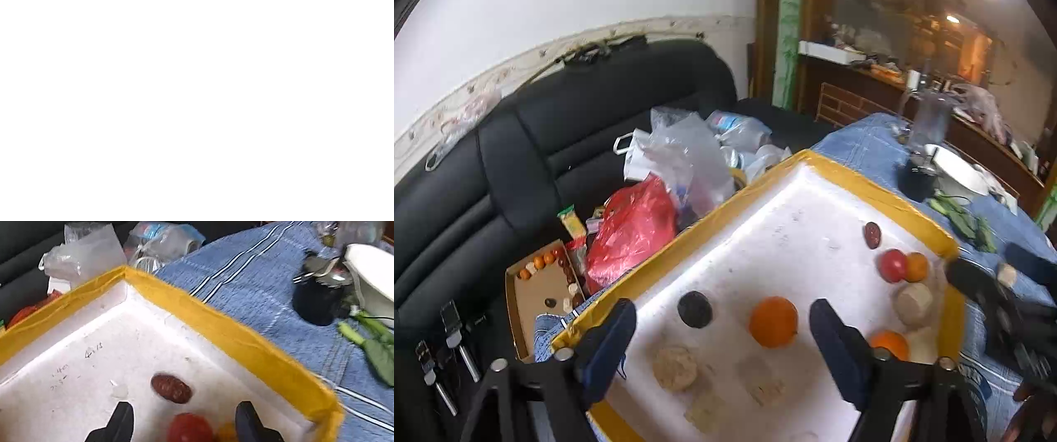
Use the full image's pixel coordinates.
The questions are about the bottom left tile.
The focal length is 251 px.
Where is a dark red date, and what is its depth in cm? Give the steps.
Location: (170, 388)
Endpoints: (152, 377), (189, 399)
Size in pixels = sqrt((189 - 152)^2 + (399 - 377)^2) = 43 px
Actual size ≈ 3.1 cm
Depth = focal length * actual size / size in pixels = 251 * 3.1 / 43 = 18.1 cm
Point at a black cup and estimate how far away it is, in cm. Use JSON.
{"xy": [317, 301], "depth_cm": 20.0}
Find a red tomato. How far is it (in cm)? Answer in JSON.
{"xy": [189, 438], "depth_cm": 12.7}
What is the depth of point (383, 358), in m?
0.168
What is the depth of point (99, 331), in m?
0.205
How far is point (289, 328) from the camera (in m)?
0.213
